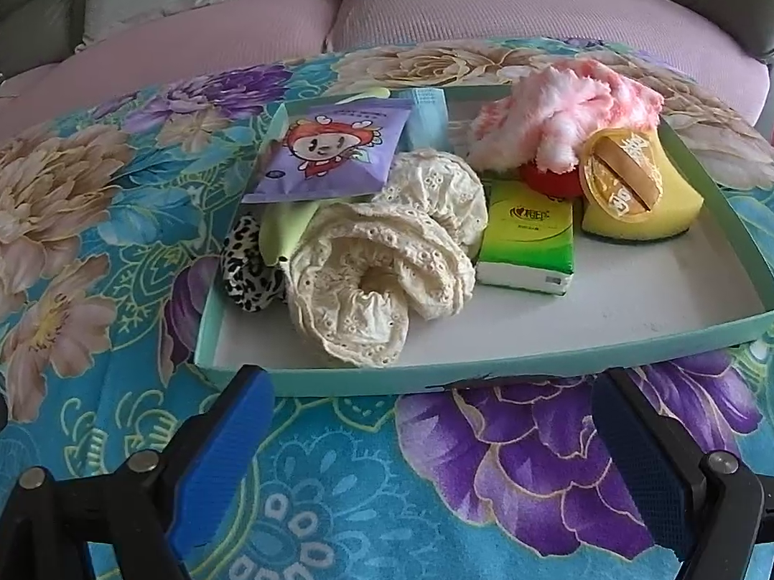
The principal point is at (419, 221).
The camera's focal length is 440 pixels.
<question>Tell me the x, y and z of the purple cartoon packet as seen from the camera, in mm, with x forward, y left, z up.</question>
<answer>[189, 41, 41]</answer>
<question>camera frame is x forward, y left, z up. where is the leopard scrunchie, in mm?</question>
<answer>[199, 85, -10]</answer>
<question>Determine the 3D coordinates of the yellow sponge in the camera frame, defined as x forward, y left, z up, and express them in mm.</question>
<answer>[205, -106, 29]</answer>
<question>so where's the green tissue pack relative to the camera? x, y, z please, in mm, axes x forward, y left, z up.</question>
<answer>[216, -50, 2]</answer>
